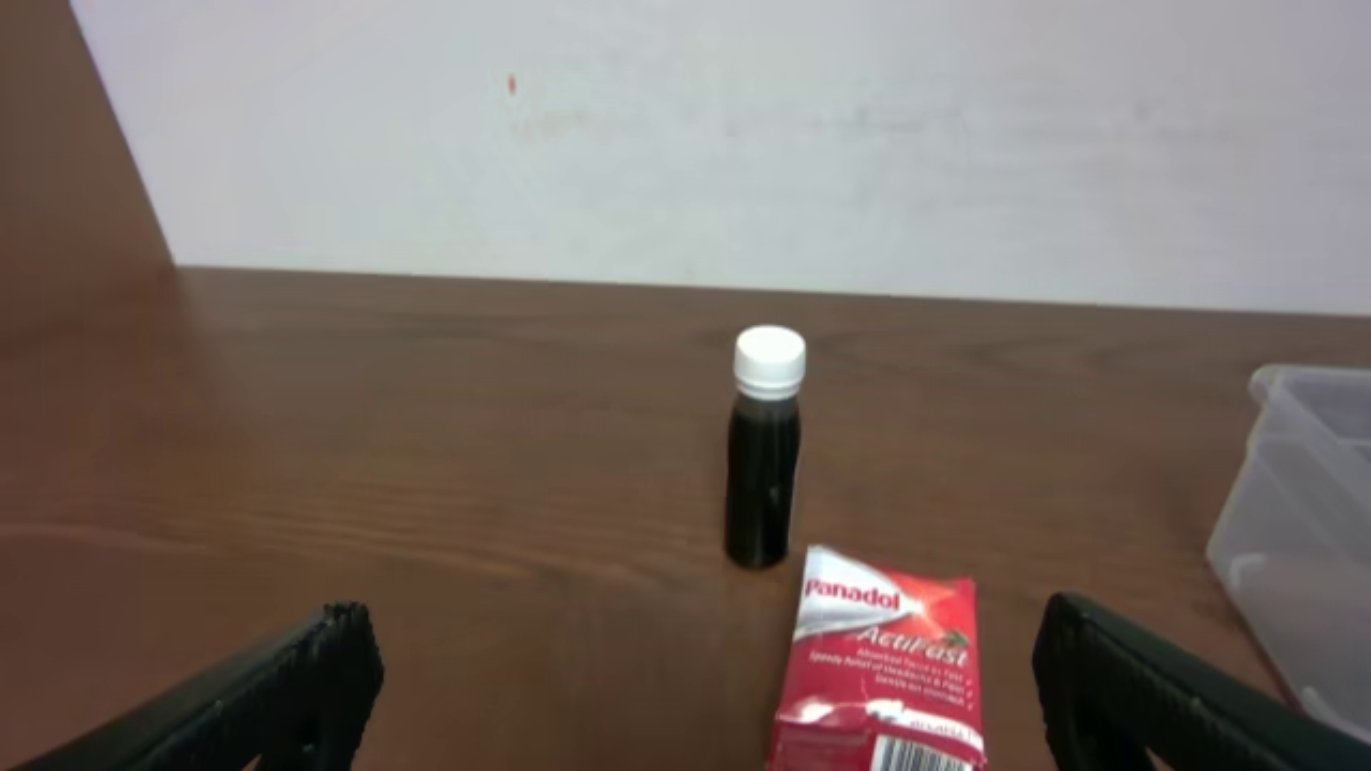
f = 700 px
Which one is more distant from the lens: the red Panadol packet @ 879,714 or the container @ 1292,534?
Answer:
Looks like the container.
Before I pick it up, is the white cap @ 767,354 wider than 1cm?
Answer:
yes
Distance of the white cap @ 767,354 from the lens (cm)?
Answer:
Close to 28.5cm.
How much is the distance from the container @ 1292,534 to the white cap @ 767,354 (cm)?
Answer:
I'd say 21.9cm.
